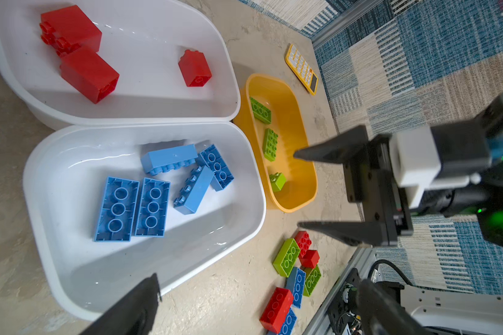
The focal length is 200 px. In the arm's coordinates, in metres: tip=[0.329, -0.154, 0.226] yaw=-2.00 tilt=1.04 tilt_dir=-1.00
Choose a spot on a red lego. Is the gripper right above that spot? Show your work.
Red lego: pixel (194, 66)
Where the gripper would land: (135, 269)
Offset right in the image ≈ 0.023 m
Offset up in the image ≈ 0.268 m
Image right, in the arm's axes = (cos(yaw), sin(yaw)) = (cos(-2.00), sin(-2.00)) = (-0.416, -0.909)
Image up, in the arm's axes = (-sin(yaw), cos(yaw)) = (0.909, -0.416)
Move = offset right * image right + offset up * image up = 0.023 * (-0.416, -0.909) + 0.268 * (0.909, -0.416) = (0.234, -0.132) m
Target = tip + move = (0.329, -0.154) + (0.234, -0.132) = (0.563, -0.286) m
Distance to move = sqrt(0.234^2 + (-0.132)^2) = 0.269 m
Lined up (within 0.02 m)? 0.269 >= 0.02, so no
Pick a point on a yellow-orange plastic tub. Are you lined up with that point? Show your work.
Yellow-orange plastic tub: pixel (265, 88)
Where the gripper would land: (135, 269)
Offset right in the image ≈ 0.173 m
Offset up in the image ≈ 0.318 m
Image right, in the arm's axes = (cos(yaw), sin(yaw)) = (cos(-2.00), sin(-2.00)) = (-0.416, -0.909)
Image up, in the arm's axes = (-sin(yaw), cos(yaw)) = (0.909, -0.416)
Move = offset right * image right + offset up * image up = 0.173 * (-0.416, -0.909) + 0.318 * (0.909, -0.416) = (0.217, -0.290) m
Target = tip + move = (0.329, -0.154) + (0.217, -0.290) = (0.546, -0.444) m
Distance to move = sqrt(0.217^2 + (-0.290)^2) = 0.362 m
Lined up (within 0.02 m)? 0.362 >= 0.02, so no
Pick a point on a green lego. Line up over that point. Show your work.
Green lego: pixel (289, 252)
Where the gripper would land: (135, 269)
Offset right in the image ≈ 0.273 m
Offset up in the image ≈ 0.015 m
Image right, in the arm's axes = (cos(yaw), sin(yaw)) = (cos(-2.00), sin(-2.00)) = (-0.416, -0.909)
Image up, in the arm's axes = (-sin(yaw), cos(yaw)) = (0.909, -0.416)
Move = offset right * image right + offset up * image up = 0.273 * (-0.416, -0.909) + 0.015 * (0.909, -0.416) = (-0.100, -0.254) m
Target = tip + move = (0.329, -0.154) + (-0.100, -0.254) = (0.229, -0.408) m
Distance to move = sqrt((-0.100)^2 + (-0.254)^2) = 0.273 m
Lined up already (within 0.02 m)? 0.273 >= 0.02, so no
